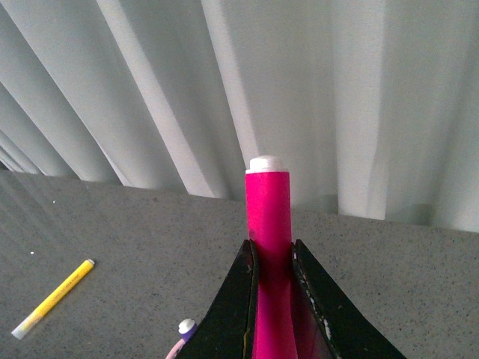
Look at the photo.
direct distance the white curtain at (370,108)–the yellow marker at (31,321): 0.53 m
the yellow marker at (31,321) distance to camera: 0.43 m
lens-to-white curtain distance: 0.31 m
